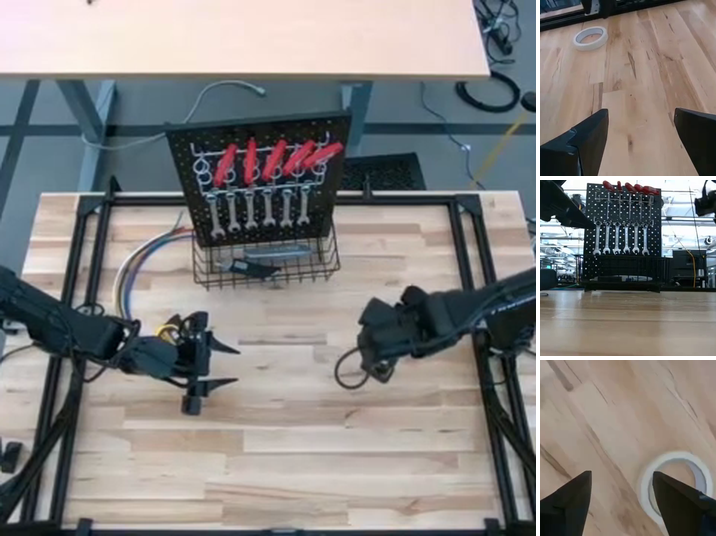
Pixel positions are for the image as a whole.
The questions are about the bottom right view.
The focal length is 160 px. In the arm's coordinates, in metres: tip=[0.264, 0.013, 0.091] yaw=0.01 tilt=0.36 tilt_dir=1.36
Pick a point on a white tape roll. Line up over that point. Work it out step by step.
White tape roll: at (648, 474)
Where the gripper would land: (610, 462)
Error right in the picture ≈ 0.046 m
Error up in the picture ≈ -0.014 m
Picture right, in the arm's axes = (cos(yaw), sin(yaw)) = (cos(0.01), sin(0.01)) = (1.000, 0.010)
Picture up, in the arm's axes = (-sin(yaw), cos(yaw)) = (-0.010, 1.000)
Move = error right × picture right + error up × picture up = 0.046 × (1.000, 0.010) + (-0.014) × (-0.010, 1.000) = (0.046, -0.014) m
New position = tip + move = (0.264, 0.013) + (0.046, -0.014) = (0.310, -0.001) m
Length of the move = √(0.046² + (-0.014)²) = 0.048 m
Lined up before moving (within 0.02 m)? 0.048 ≥ 0.02, so no
